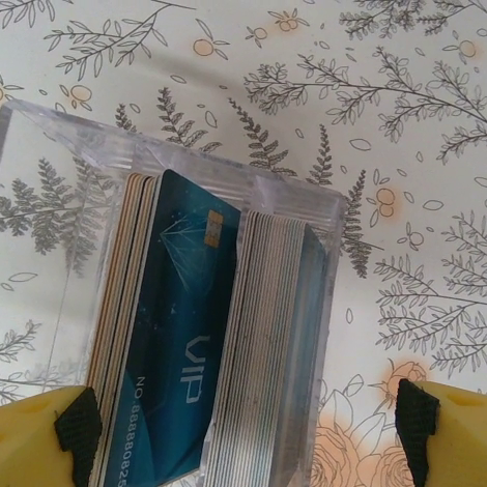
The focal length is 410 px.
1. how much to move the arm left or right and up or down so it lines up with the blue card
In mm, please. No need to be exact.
19mm to the left, 4mm up
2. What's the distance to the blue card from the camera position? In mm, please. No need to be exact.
107mm
